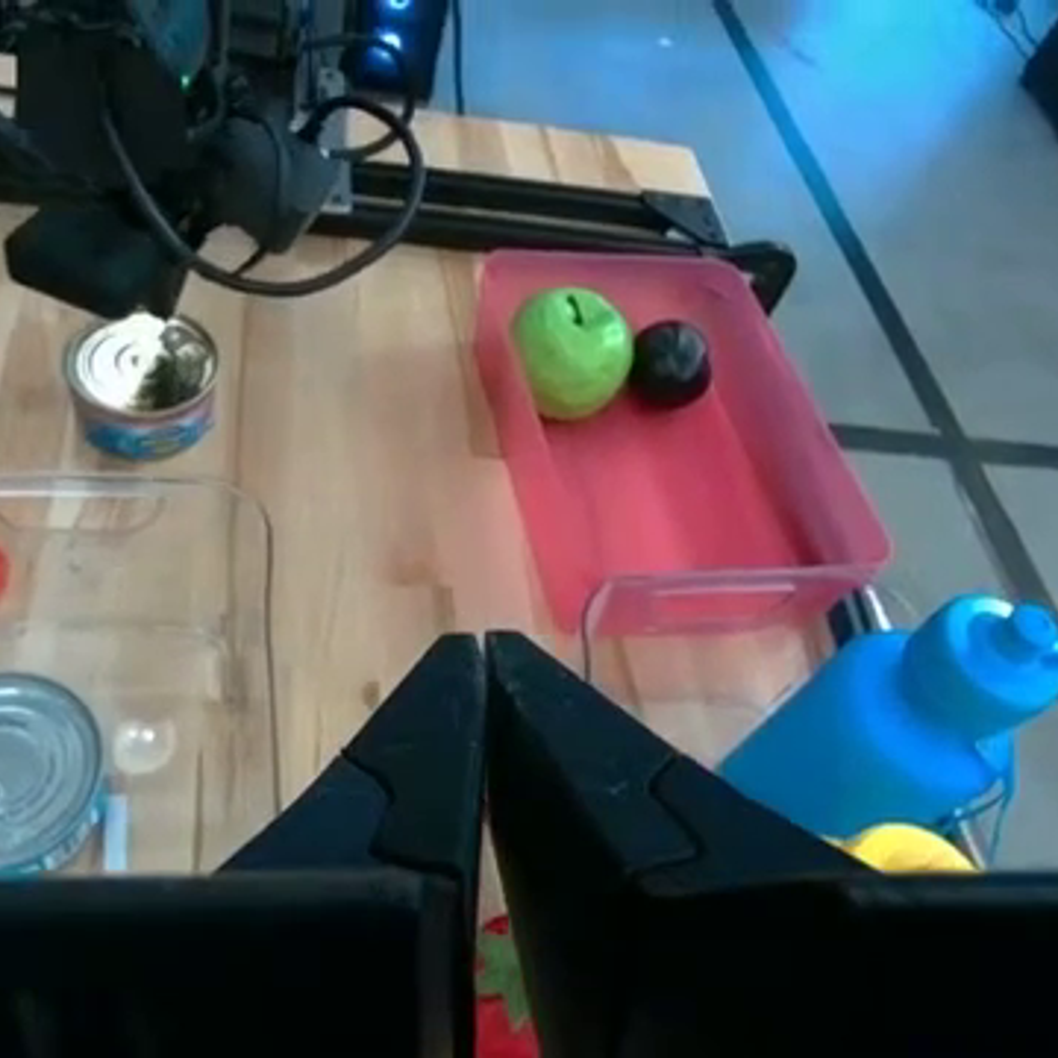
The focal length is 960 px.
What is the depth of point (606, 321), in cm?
58.6
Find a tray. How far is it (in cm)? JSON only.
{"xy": [692, 504], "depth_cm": 60.6}
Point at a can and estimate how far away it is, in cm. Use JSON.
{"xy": [142, 357], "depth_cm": 53.0}
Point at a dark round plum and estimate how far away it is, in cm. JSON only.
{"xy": [671, 371], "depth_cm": 61.6}
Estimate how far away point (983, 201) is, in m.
2.77
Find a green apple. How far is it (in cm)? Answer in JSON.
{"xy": [568, 324], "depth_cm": 57.7}
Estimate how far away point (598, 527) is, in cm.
58.1
